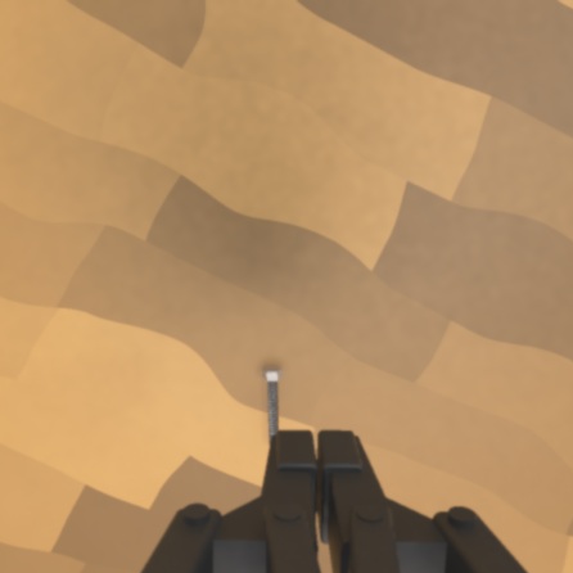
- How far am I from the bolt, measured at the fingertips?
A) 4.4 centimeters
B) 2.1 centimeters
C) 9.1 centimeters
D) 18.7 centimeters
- C
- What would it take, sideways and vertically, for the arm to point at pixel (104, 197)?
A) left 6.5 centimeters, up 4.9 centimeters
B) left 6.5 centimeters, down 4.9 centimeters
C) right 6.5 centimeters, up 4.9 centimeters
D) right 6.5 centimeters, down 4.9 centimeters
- A
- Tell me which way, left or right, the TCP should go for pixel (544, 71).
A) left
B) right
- B
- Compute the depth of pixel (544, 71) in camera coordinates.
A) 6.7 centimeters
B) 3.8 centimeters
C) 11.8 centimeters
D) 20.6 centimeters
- D
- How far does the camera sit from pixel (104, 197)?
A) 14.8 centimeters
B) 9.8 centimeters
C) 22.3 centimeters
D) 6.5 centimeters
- C
